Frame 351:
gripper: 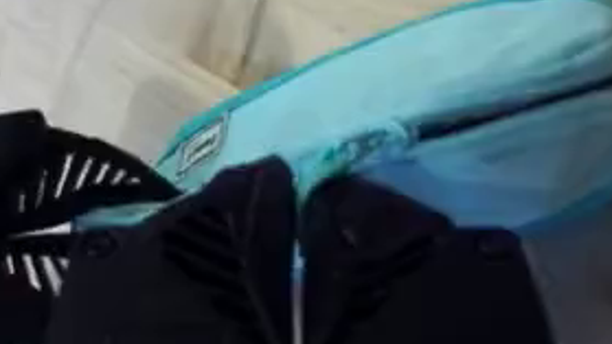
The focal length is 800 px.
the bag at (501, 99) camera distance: 9.2 inches
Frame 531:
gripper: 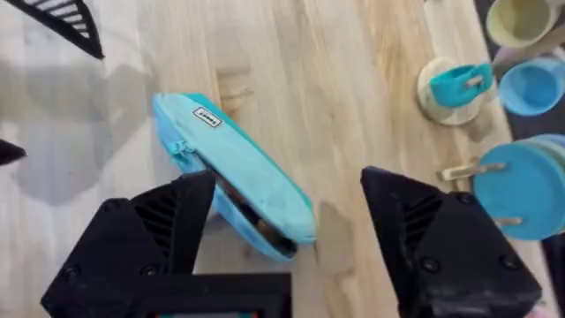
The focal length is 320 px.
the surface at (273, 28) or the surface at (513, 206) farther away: the surface at (273, 28)
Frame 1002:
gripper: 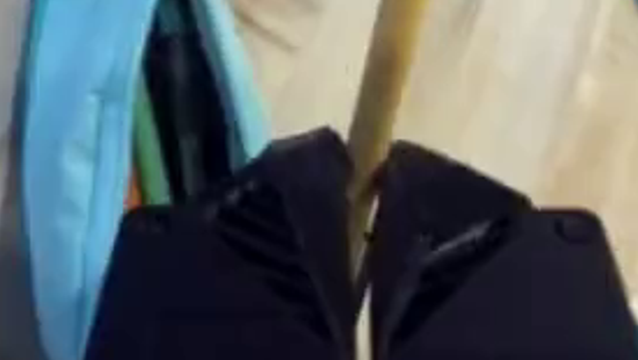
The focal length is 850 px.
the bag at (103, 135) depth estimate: 11.1 inches
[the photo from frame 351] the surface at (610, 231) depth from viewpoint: 10.9 inches
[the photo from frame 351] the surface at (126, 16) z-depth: 17.7 inches
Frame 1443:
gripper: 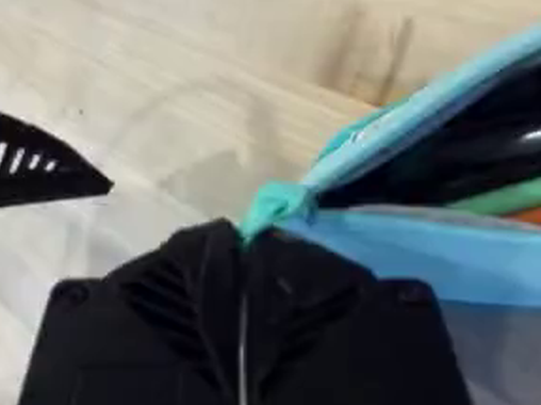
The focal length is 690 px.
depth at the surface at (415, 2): 13.1 inches
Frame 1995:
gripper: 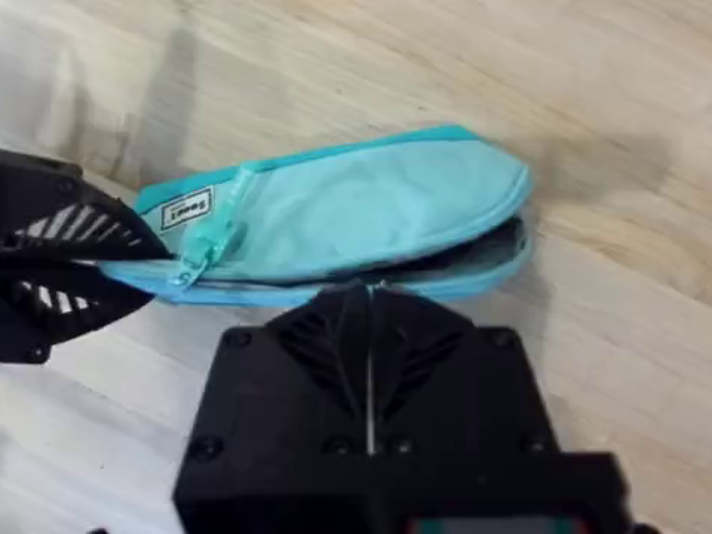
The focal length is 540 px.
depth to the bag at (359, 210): 10.6 inches
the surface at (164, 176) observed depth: 13.8 inches
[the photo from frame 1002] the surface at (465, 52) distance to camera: 20.0 inches
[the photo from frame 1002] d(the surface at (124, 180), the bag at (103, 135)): 0.6 inches
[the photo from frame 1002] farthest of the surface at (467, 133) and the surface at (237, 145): the surface at (467, 133)
